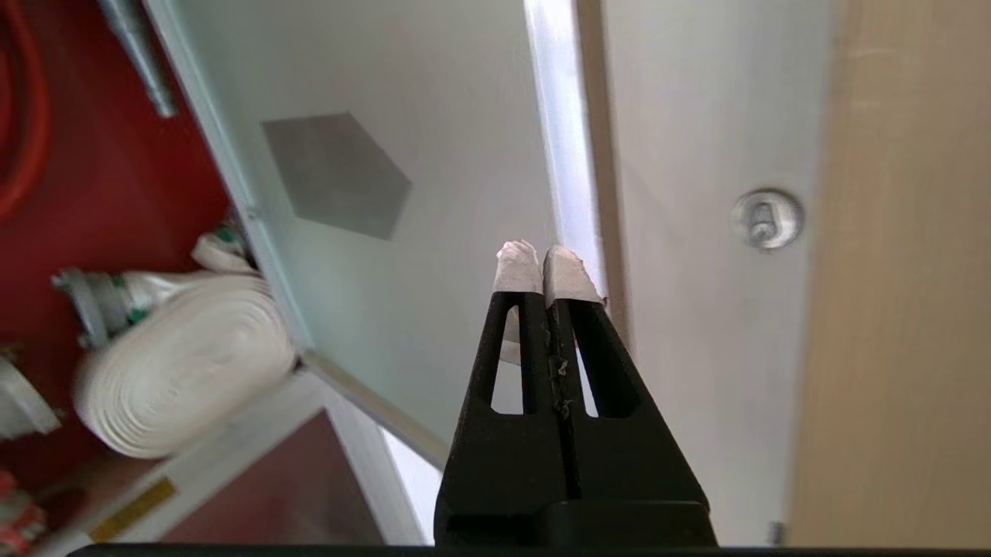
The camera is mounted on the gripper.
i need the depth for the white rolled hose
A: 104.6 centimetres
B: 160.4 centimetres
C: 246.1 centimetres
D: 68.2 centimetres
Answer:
D
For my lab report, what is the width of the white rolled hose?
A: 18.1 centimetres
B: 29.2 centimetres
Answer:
A
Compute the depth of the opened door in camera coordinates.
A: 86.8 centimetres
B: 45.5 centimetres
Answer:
B
